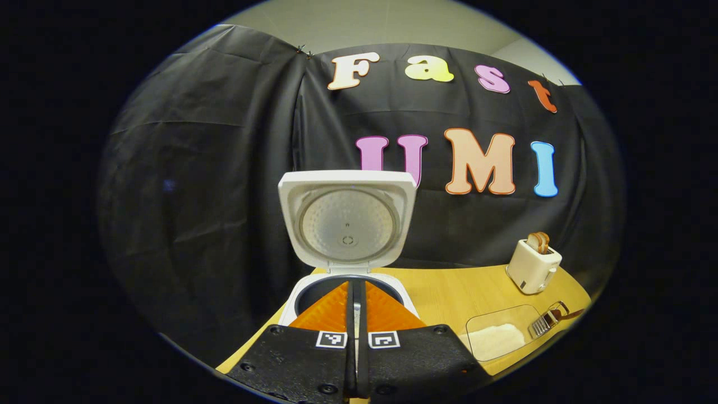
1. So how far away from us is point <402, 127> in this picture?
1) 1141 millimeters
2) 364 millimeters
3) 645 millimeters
3
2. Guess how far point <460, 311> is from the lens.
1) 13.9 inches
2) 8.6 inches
1
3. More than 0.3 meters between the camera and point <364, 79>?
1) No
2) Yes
2
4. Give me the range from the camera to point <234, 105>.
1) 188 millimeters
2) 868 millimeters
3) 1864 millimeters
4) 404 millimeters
4
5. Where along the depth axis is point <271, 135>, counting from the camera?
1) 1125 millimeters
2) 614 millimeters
2
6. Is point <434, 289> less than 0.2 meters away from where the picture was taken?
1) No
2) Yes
1
